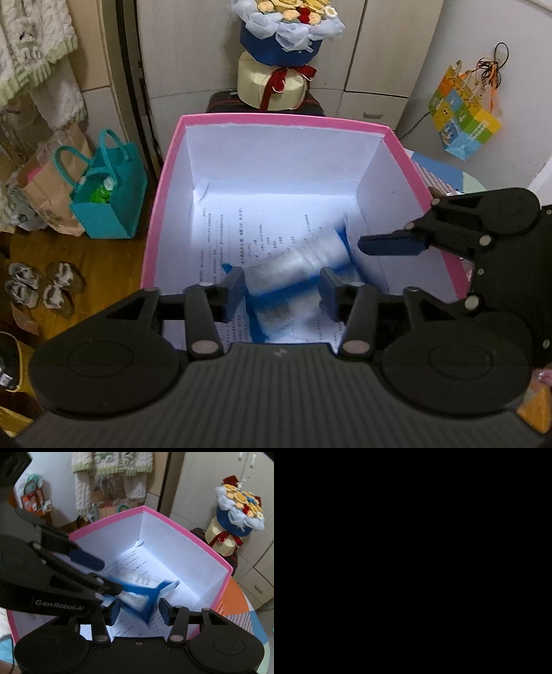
* **the printed paper at x=224, y=237 to the pink box at x=162, y=192 dist:** 11 cm
* **the flower bouquet at x=286, y=20 depth:** 42 cm
* **pixel x=298, y=102 observed depth:** 67 cm
* **distance camera to pixel x=470, y=230:** 12 cm
* **the printed paper at x=224, y=237 depth estimate:** 26 cm
* **the pink box at x=162, y=192 range from camera:** 16 cm
* **nearest to cam (pixel x=393, y=128|pixel x=101, y=143):** Pixel x=101, y=143
